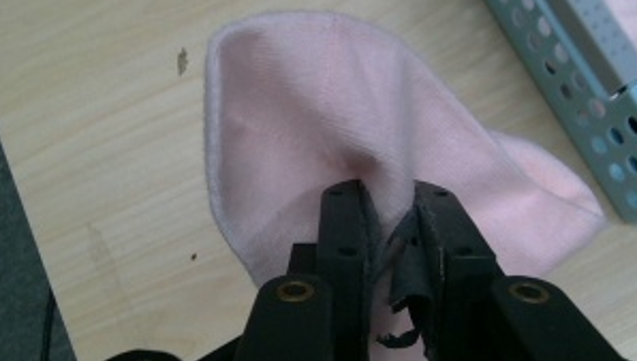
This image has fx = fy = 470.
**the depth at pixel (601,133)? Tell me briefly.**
Pixel (601,133) appears at a camera distance of 20.8 cm.

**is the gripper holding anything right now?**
yes, it's pinching a piece of soft fabric between its jaws.

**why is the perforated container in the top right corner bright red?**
it isn't red, it's blue-grey

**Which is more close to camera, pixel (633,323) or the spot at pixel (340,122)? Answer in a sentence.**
Comparing how far pixel (633,323) and the spot at pixel (340,122) are from the camera, the nearer is the spot at pixel (340,122).

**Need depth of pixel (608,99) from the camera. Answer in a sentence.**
From the viewpoint of this photo, pixel (608,99) is 18.9 cm away.

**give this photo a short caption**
robot gripper grasping cloth on a table

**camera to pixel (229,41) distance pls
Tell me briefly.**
The range from the camera to pixel (229,41) is 9.6 cm.

